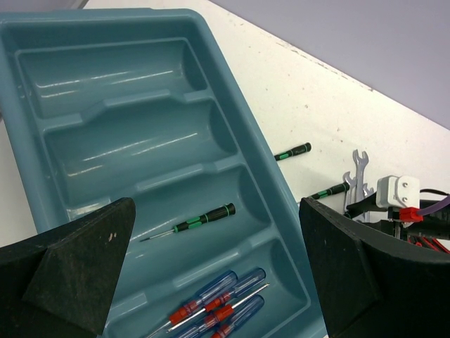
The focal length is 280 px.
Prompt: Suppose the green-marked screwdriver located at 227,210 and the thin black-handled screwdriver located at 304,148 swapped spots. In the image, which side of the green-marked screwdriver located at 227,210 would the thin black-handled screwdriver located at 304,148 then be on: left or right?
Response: left

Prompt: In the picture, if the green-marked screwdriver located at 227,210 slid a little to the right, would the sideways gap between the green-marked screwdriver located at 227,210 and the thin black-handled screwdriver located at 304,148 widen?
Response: no

